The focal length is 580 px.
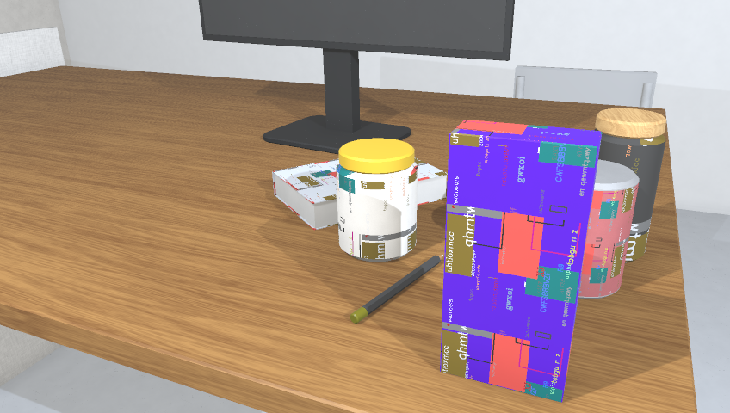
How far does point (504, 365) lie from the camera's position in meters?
0.405

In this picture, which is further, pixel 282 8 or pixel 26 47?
pixel 26 47

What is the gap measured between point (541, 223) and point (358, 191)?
23.3 cm

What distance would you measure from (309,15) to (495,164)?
2.252 feet

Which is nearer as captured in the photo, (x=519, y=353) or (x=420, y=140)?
(x=519, y=353)

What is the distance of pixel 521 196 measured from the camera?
1.169 ft

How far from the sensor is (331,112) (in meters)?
1.010

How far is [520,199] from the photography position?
35.7 cm

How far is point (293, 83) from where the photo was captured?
1469 millimetres

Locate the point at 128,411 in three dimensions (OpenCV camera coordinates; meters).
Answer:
(-0.675, 0.586, 1.664)

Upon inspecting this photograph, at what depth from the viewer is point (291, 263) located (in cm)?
59.0

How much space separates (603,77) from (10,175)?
1.621 meters

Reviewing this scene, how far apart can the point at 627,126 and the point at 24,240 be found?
0.640 m

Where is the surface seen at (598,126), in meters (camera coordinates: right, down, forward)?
(0.220, -0.076, 0.549)

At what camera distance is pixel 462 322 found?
40.7 cm

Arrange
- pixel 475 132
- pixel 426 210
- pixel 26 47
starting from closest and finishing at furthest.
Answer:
1. pixel 475 132
2. pixel 426 210
3. pixel 26 47

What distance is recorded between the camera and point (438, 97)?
1292 mm
